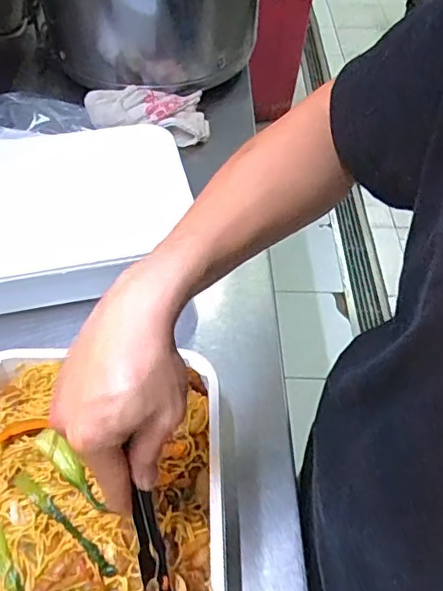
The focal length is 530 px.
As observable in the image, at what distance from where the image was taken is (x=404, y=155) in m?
0.328

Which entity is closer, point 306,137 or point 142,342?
point 142,342

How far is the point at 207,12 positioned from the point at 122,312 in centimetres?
63.6

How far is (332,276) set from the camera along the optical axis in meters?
1.635

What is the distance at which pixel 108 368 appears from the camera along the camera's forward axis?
30.6 centimetres

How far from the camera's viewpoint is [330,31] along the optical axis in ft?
7.960

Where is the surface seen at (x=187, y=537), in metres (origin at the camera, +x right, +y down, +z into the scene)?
(-0.027, 0.187, 0.431)

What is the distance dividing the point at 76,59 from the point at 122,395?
76.4 centimetres

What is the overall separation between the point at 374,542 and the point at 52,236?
580mm

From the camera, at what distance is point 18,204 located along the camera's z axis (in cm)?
70.2

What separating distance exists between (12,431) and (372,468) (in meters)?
0.292

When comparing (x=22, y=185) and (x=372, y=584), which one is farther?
(x=22, y=185)

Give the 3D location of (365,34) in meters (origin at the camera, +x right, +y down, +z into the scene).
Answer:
(0.722, -1.308, 2.576)

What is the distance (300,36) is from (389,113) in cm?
166.0

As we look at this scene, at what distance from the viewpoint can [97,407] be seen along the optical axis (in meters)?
0.300

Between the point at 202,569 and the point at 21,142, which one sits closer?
the point at 202,569

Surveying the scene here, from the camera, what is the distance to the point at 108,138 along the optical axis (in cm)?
68.5

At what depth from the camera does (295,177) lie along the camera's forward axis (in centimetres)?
36.5

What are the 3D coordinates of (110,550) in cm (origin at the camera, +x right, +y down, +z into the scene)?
(-8.3, 18.8, 40.8)

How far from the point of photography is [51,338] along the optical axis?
586mm

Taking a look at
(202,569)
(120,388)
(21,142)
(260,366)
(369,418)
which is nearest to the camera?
(120,388)

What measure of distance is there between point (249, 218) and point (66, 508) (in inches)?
10.68

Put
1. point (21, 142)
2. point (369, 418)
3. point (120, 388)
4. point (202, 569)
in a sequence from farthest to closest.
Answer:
point (21, 142), point (202, 569), point (369, 418), point (120, 388)
